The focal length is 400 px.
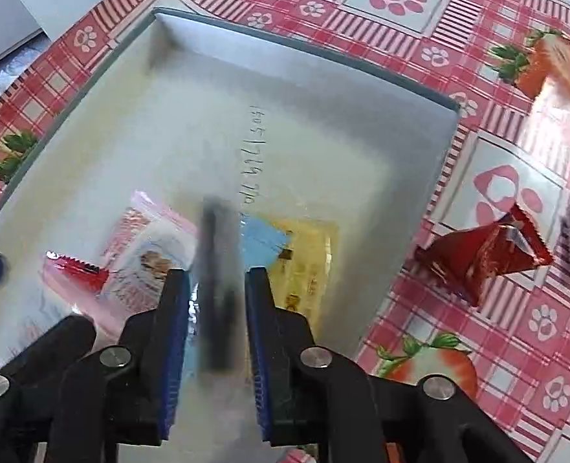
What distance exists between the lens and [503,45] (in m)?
0.23

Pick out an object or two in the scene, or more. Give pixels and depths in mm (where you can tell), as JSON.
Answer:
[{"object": "blurred dark packet", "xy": [217, 286]}, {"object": "red packet", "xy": [486, 254], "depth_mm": 160}, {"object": "yellow packet", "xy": [305, 260], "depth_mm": 182}]

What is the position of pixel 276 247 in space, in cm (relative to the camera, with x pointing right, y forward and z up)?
(-0.4, 17.9, -0.7)

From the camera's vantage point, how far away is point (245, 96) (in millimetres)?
233

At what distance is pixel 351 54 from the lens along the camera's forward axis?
9.47 inches

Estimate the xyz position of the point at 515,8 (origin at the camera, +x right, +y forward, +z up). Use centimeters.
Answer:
(19.3, 24.2, 16.3)

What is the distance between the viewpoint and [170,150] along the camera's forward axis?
0.743 feet

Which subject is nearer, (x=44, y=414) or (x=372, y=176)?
(x=44, y=414)

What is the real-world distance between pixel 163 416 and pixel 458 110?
0.591 ft

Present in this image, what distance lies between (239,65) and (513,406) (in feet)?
0.84

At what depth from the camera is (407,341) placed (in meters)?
0.18

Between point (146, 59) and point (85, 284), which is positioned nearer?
point (85, 284)

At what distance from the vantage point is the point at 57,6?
89.9 centimetres

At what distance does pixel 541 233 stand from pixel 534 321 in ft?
0.15

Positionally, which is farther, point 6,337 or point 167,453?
point 6,337

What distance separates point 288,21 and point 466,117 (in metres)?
0.14

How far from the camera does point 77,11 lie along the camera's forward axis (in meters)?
0.96

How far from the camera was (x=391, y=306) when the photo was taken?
18.8 cm
